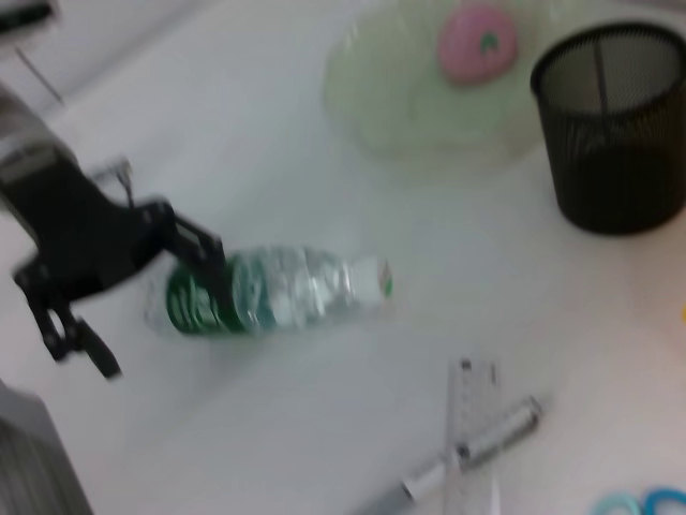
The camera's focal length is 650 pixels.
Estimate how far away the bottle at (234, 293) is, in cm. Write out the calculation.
Real size ≈ 17.6 cm
Edge pixels: (148, 304), (390, 274)
Size in pixels = √((390 − 148)² + (304 − 274)²) = 244 px
Distance from the camera = focal length × real size / size in pixels = 650 × 17.6 / 244 = 46.9 cm
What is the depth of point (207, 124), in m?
0.687
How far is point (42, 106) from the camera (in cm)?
84.9
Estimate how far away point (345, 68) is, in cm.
59.0
